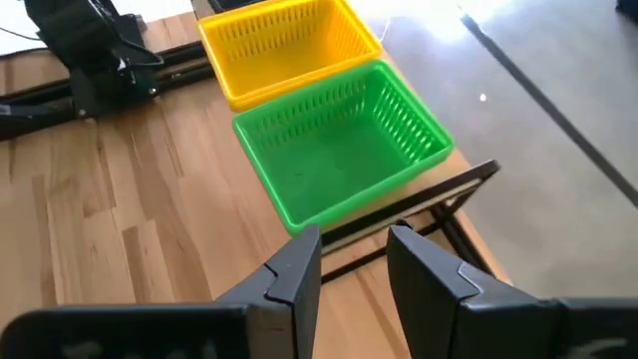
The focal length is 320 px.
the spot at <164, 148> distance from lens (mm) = 505
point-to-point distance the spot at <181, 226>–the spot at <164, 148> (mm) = 138
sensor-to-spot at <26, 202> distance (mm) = 453
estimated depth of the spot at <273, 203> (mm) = 236
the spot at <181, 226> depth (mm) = 449
